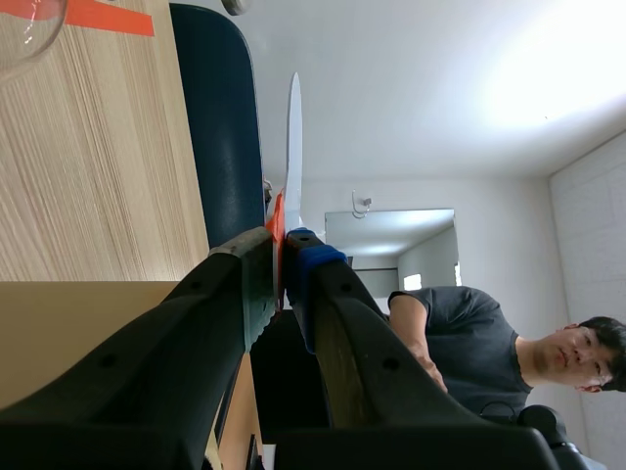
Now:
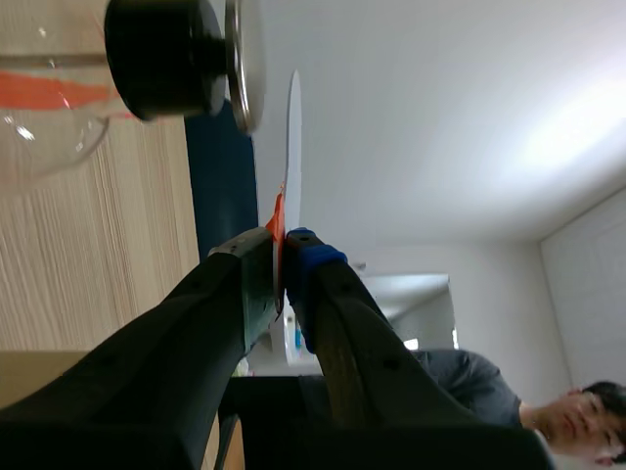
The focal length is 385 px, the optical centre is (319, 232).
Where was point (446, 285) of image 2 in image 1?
[451, 220]
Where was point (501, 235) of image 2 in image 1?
[510, 170]
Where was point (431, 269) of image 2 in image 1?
[437, 205]
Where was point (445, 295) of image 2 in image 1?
[450, 230]
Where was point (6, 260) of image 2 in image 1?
out of view
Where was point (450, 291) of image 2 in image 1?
[455, 226]
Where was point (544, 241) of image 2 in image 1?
[553, 176]
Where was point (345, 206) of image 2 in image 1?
[350, 139]
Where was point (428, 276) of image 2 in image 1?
[433, 211]
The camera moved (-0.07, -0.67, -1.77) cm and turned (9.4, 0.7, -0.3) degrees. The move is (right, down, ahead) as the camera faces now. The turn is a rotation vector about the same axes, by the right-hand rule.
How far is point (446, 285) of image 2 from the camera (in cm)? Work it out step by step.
In image 1: (451, 220)
Lens distortion: small
Corrected for the turn = (451, 220) rotated by (-9.4, -0.7, 0.3) degrees = (447, 284)
Parallax in x = 447 − 446 = 1 px, too small to triangulate
Estimated depth ≈ 263.8 cm
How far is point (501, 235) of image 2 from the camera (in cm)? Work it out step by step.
In image 1: (510, 170)
Lens distortion: small
Corrected for the turn = (510, 170) rotated by (-9.4, -0.7, 0.3) degrees = (502, 235)
Parallax in x = 502 − 501 = 1 px, too small to triangulate
Estimated depth ≈ 257.2 cm
